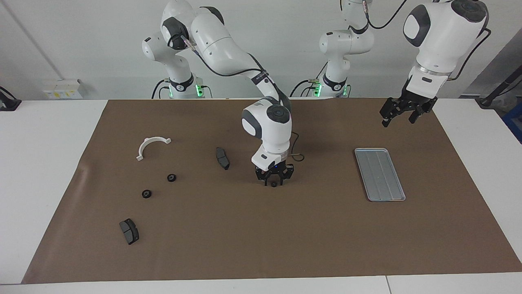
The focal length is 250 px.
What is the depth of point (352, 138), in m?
1.106
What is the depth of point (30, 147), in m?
1.049
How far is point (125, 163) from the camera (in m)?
1.016
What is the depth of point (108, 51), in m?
1.683
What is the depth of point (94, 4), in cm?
143.7
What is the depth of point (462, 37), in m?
0.517
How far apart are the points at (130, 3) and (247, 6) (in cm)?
67.0
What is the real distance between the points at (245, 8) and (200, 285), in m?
1.450
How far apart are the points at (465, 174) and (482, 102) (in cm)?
49.6
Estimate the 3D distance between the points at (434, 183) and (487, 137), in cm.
41.8
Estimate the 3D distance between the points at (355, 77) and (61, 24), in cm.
200.1
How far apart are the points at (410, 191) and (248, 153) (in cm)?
64.9
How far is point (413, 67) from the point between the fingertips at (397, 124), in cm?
20.4
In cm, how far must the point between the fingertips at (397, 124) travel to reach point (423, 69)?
21.1
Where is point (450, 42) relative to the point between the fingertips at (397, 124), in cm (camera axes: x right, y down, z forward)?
-1.9, -15.2, -24.2
